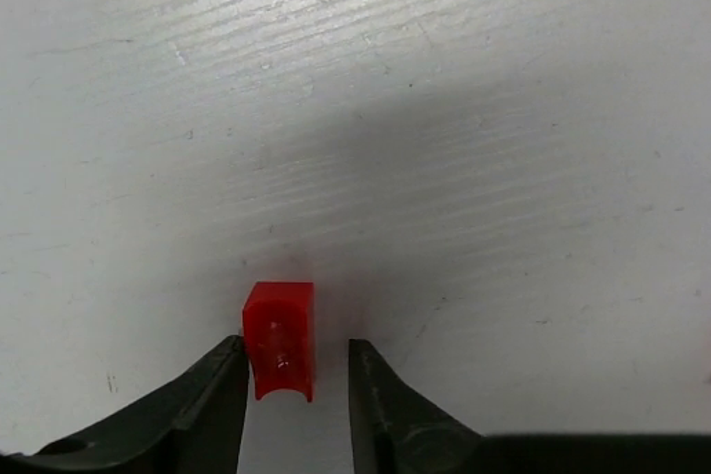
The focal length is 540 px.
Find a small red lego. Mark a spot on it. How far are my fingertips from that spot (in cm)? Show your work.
Where the fingertips would meet: at (296, 348), depth ≈ 14.9 cm
Small red lego: at (279, 309), depth ≈ 13.3 cm
Ahead = object depth - fingertip depth = 13.3 - 14.9 = -1.6 cm
Right of the fingertips ≈ -0.4 cm
Down from the fingertips ≈ -1.1 cm
Straight-line distance = √(ahead² + right² + down²) = √((-1.6)² + (-0.4)² + (-1.1)²) = 2.0 cm
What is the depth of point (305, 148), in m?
0.131
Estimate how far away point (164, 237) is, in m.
0.142
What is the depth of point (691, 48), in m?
0.116
